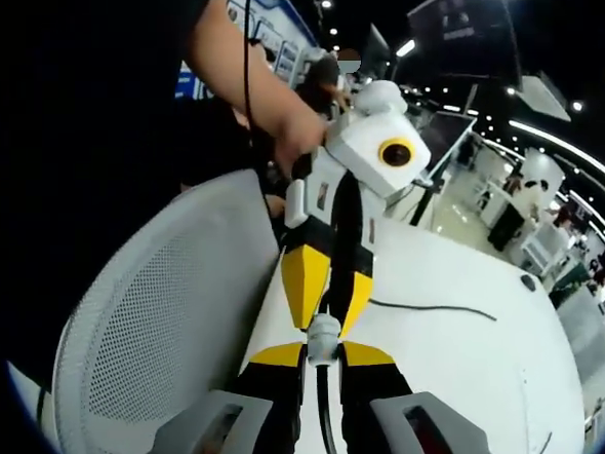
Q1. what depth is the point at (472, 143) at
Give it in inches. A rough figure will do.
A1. 157 inches or so.

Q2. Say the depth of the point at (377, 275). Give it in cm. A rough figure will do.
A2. About 40 centimeters from the camera.

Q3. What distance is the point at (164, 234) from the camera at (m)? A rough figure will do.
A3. The point at (164, 234) sits about 0.20 meters away.

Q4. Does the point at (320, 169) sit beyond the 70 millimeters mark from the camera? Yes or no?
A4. yes

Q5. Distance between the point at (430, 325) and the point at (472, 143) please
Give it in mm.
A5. Just about 5981 millimeters.

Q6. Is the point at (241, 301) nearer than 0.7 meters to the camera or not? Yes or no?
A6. yes

